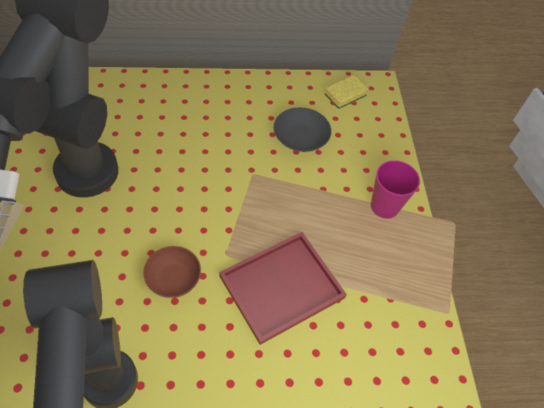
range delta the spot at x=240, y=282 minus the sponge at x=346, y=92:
-0.28 meters
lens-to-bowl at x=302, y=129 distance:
1.29 meters
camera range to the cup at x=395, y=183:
1.16 meters
